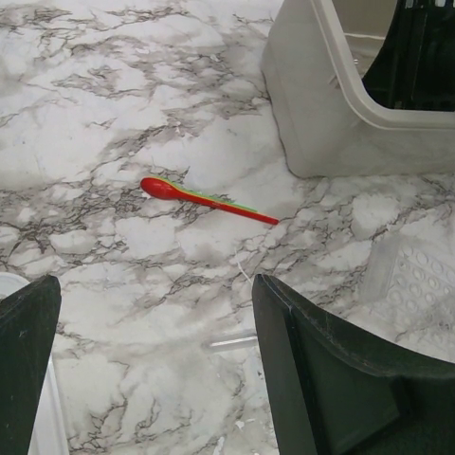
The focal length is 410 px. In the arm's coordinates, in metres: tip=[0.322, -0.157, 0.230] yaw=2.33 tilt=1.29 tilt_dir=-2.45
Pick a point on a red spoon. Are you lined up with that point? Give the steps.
Red spoon: at (158, 187)
Where the gripper would land if it went straight down: (104, 355)
Offset right in the image: about 0.041 m
Offset up in the image: about 0.155 m
Image right, in the arm's axes = (cos(yaw), sin(yaw)) = (cos(2.33), sin(2.33)) = (-0.688, 0.725)
Image up, in the arm's axes = (-sin(yaw), cos(yaw)) = (-0.725, -0.688)
Move = offset right * image right + offset up * image up = 0.041 * (-0.688, 0.725) + 0.155 * (-0.725, -0.688) = (-0.141, -0.077) m
Goal = tip + move = (0.322, -0.157) + (-0.141, -0.077) = (0.181, -0.234) m
Distance to move = sqrt((-0.141)^2 + (-0.077)^2) = 0.161 m
Lined up (within 0.02 m)? 0.161 >= 0.02, so no
